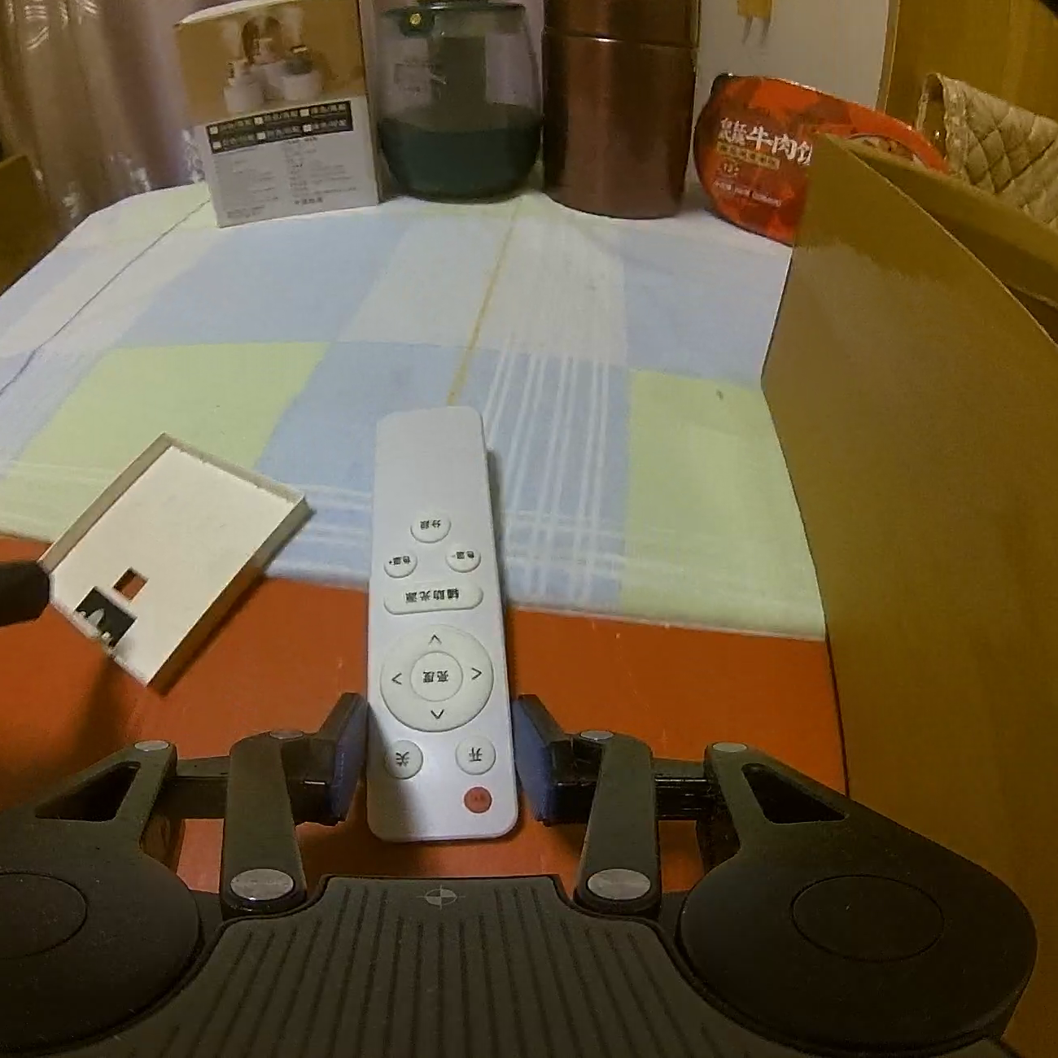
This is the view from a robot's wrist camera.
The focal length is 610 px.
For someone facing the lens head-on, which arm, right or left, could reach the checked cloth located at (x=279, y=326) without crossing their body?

right

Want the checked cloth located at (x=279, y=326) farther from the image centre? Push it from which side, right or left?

right

